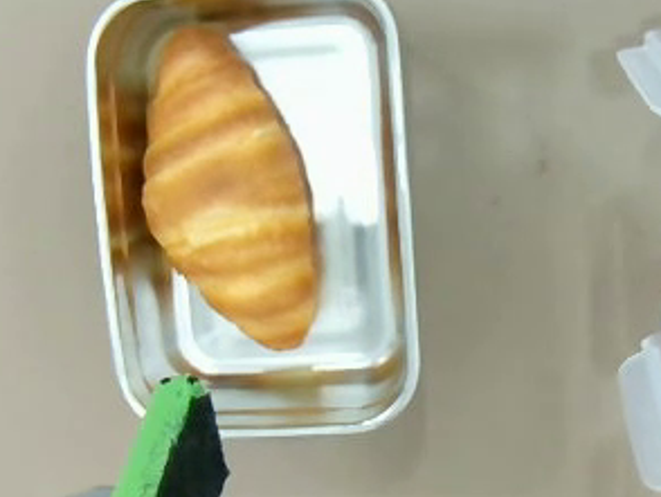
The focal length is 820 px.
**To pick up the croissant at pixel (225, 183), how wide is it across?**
70 mm

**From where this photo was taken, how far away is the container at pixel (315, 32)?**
363 mm

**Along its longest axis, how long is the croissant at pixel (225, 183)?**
140 mm

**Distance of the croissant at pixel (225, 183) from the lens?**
324 mm

